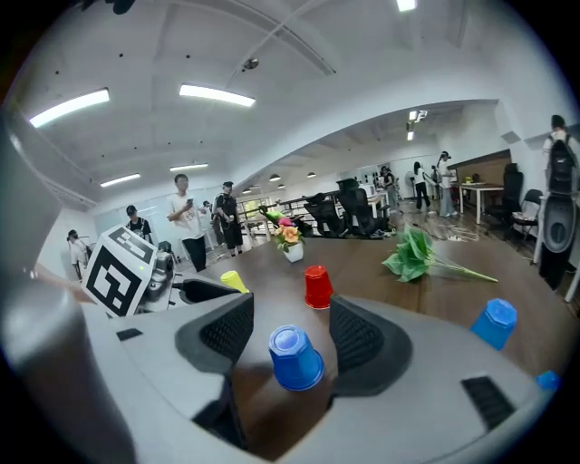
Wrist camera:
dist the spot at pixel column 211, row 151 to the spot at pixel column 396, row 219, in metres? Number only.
6.20

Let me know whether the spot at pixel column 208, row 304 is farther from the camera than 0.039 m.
Yes

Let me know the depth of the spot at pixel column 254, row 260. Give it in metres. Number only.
0.64

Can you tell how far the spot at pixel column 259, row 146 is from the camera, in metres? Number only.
3.55

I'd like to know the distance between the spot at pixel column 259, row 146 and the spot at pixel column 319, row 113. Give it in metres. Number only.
1.99

